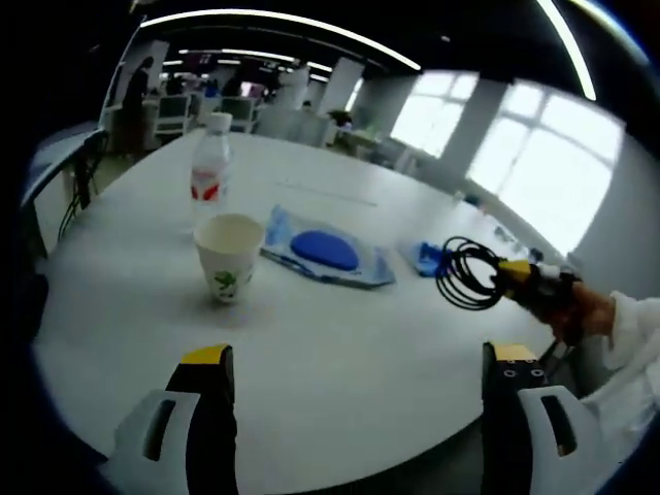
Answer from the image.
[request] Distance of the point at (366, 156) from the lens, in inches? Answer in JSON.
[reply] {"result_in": 120.7}
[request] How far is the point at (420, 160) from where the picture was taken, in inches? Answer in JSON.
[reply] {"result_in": 124.7}
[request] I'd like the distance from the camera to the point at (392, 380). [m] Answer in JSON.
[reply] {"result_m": 0.216}
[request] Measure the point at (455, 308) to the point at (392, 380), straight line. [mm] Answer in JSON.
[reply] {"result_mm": 216}
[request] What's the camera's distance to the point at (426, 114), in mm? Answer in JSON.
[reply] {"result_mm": 3217}
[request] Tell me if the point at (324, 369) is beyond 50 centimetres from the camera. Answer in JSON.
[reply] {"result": false}
